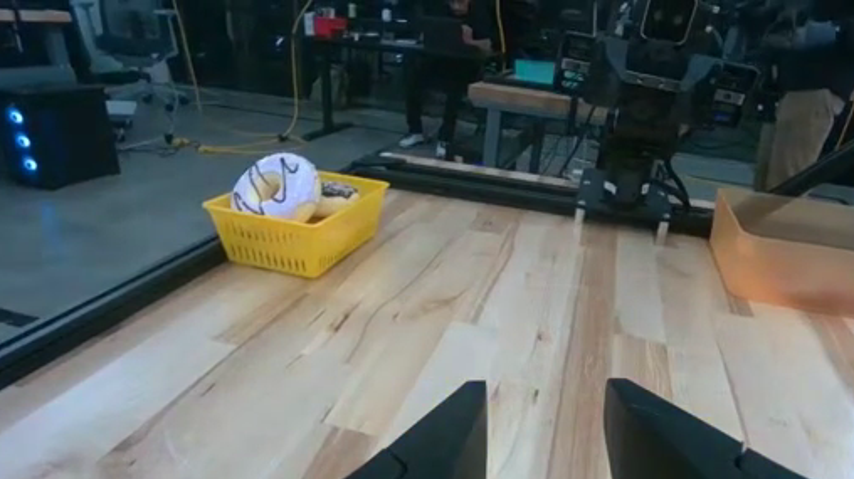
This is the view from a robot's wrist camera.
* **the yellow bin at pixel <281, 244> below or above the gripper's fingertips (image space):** above
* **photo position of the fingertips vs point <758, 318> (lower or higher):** lower
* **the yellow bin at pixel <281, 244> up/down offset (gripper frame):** 2.2 inches down
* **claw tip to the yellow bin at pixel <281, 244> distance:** 16.8 inches
